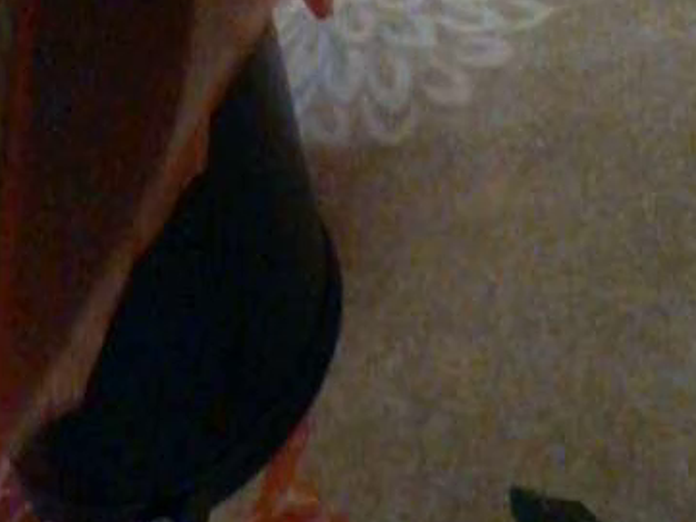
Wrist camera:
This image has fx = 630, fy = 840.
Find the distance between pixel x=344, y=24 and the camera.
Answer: 59.6 cm.
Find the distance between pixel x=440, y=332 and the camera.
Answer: 36.7 cm.
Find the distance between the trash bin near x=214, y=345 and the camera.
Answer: 31.0 cm.
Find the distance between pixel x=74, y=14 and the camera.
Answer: 21.7 cm.
